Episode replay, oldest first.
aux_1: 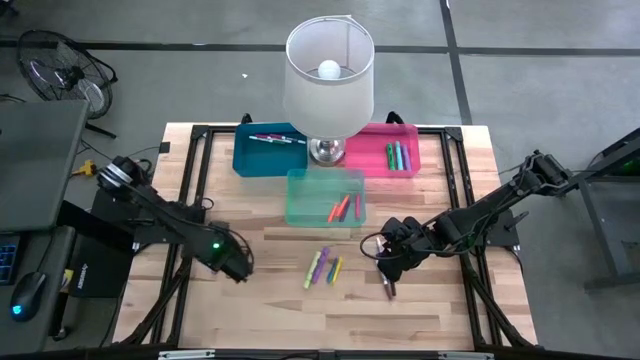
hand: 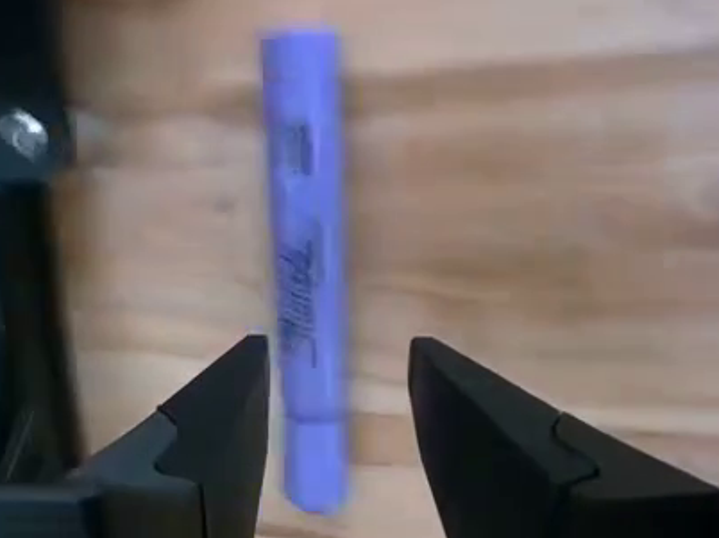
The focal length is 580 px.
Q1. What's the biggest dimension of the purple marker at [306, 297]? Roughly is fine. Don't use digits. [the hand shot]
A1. Twelve centimetres

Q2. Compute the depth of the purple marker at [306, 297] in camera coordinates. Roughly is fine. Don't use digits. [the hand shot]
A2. Fourteen centimetres

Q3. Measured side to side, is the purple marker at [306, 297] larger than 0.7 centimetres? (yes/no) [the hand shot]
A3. Yes

